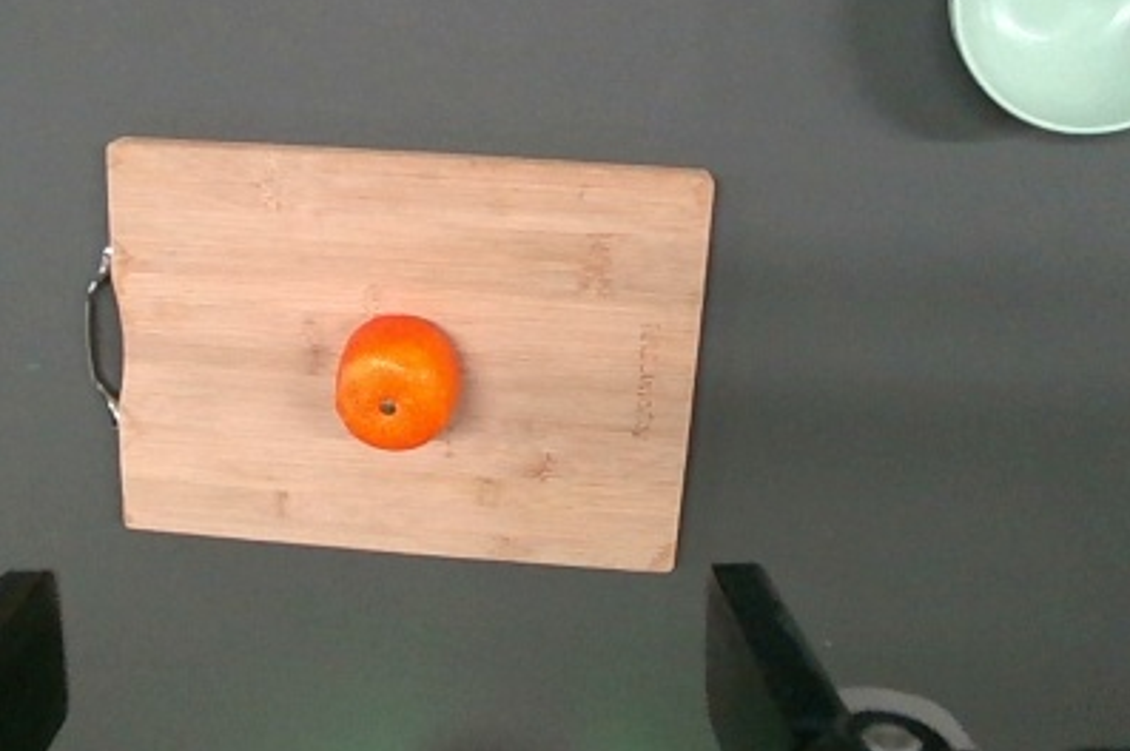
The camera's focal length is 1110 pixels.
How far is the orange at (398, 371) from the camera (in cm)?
58.5
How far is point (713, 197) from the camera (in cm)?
58.7
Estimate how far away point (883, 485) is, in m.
0.632
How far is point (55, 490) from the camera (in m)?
0.674
